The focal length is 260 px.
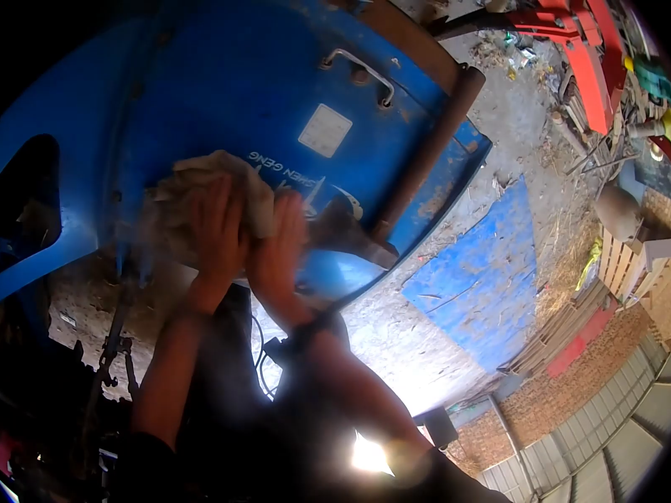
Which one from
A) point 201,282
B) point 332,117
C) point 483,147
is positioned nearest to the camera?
point 332,117

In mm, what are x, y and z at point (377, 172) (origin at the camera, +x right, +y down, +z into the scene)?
(65, -120, 379)

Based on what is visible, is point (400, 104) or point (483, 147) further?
point (483, 147)

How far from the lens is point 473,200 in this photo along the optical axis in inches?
47.35

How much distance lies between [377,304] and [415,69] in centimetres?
127.7

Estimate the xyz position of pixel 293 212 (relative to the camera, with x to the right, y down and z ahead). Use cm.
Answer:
(-6.1, -5.7, 36.9)

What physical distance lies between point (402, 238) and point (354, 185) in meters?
0.148

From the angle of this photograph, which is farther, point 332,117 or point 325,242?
point 325,242

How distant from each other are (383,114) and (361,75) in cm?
6.7

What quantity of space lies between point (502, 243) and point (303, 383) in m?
1.655

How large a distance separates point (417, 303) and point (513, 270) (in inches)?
38.87

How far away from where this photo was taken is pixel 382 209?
40.5 centimetres

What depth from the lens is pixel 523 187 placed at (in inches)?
49.16

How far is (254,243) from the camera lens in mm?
367

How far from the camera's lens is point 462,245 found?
135.1 centimetres

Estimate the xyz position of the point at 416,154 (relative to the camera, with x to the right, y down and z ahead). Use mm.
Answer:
(128, -152, 372)

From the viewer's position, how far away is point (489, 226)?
1.340m

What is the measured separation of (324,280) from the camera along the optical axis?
742mm

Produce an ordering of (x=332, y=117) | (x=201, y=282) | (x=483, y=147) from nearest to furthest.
(x=332, y=117) → (x=201, y=282) → (x=483, y=147)

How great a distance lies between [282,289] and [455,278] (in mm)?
1425

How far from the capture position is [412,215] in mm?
433

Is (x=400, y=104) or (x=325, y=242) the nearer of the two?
(x=400, y=104)

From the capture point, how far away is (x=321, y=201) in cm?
38.1
